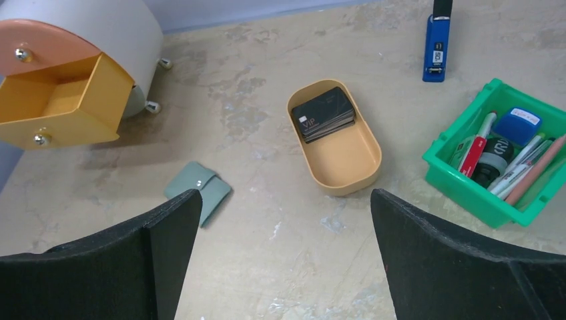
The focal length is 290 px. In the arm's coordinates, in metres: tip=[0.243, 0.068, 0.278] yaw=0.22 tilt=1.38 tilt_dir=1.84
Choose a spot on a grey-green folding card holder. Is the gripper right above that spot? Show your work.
Grey-green folding card holder: pixel (197, 178)
Where the gripper would land: (346, 267)
Error right in the picture ≈ -0.235 m
Error up in the picture ≈ 0.152 m
Picture right, in the arm's axes = (cos(yaw), sin(yaw)) = (cos(0.22), sin(0.22)) = (0.976, 0.218)
Picture up, in the arm's axes = (-sin(yaw), cos(yaw)) = (-0.218, 0.976)
Move = error right × picture right + error up × picture up = -0.235 × (0.976, 0.218) + 0.152 × (-0.218, 0.976) = (-0.262, 0.097) m
Target = tip + move = (0.243, 0.068) + (-0.262, 0.097) = (-0.019, 0.165) m
Distance to move = √((-0.262)² + 0.097²) = 0.279 m
Lined up (within 0.02 m)? 0.279 ≥ 0.02, so no
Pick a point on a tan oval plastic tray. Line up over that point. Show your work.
Tan oval plastic tray: pixel (342, 156)
Where the gripper would land: (346, 267)
Error right in the picture ≈ 0.011 m
Error up in the picture ≈ 0.162 m
Picture right, in the arm's axes = (cos(yaw), sin(yaw)) = (cos(0.22), sin(0.22)) = (0.976, 0.218)
Picture up, in the arm's axes = (-sin(yaw), cos(yaw)) = (-0.218, 0.976)
Move = error right × picture right + error up × picture up = 0.011 × (0.976, 0.218) + 0.162 × (-0.218, 0.976) = (-0.025, 0.161) m
Target = tip + move = (0.243, 0.068) + (-0.025, 0.161) = (0.218, 0.229) m
Distance to move = √((-0.025)² + 0.161²) = 0.163 m
Already lined up (within 0.02 m)? 0.163 ≥ 0.02, so no
